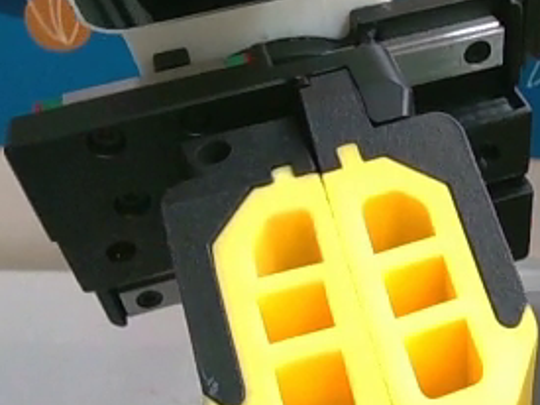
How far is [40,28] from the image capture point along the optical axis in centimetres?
75.6

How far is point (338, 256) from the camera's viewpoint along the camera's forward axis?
0.120 meters

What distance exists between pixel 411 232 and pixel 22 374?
25.21 inches

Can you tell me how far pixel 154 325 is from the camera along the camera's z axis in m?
0.757

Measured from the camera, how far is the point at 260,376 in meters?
0.113

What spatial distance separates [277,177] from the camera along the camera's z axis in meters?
0.129

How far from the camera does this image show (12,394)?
0.686 metres

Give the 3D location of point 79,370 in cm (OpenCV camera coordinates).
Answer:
(-16.2, 14.5, 70.7)

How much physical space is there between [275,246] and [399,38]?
54 mm

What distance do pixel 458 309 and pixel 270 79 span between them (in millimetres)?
54

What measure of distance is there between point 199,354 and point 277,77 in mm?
52

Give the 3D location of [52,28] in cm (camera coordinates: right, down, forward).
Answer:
(-20.1, -16.3, 75.5)

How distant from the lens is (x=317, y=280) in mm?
118

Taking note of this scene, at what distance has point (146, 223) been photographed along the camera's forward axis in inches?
6.04

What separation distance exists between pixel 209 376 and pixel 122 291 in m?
0.061

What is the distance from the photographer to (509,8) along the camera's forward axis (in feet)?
0.503

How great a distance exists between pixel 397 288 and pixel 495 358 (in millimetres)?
19

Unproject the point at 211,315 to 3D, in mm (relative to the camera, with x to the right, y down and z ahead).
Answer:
(-8, 17, 118)
